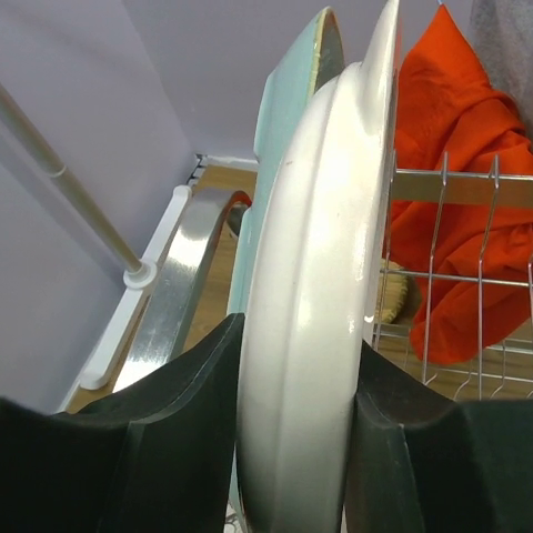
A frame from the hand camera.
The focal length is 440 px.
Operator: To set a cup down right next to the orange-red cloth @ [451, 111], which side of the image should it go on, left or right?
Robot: right
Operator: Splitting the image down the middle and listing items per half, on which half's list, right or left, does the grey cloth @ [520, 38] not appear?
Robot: left
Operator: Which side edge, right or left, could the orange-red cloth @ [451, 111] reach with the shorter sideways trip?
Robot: right
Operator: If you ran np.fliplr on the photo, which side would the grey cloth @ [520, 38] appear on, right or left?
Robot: left
